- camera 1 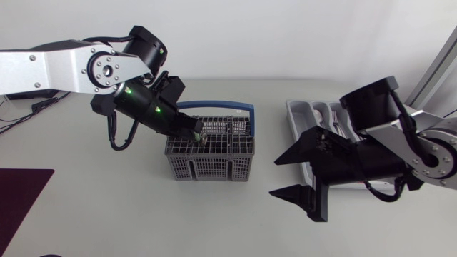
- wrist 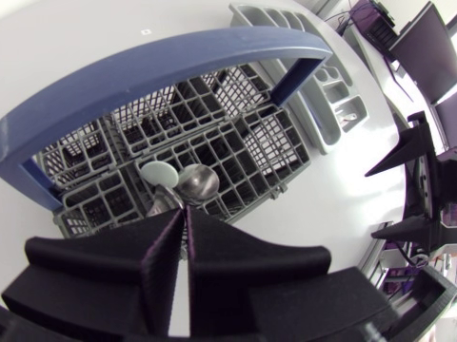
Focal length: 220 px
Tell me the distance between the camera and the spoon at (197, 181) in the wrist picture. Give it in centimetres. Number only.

13.6

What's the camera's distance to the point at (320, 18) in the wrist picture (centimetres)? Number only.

69.4

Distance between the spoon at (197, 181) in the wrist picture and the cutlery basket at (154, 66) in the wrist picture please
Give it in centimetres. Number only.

8.7

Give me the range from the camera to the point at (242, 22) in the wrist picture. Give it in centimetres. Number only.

35.7

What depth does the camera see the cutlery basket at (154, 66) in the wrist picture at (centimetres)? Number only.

5.7

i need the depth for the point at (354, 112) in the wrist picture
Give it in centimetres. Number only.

50.0

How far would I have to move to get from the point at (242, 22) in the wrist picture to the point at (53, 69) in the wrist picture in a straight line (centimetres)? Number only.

36.2

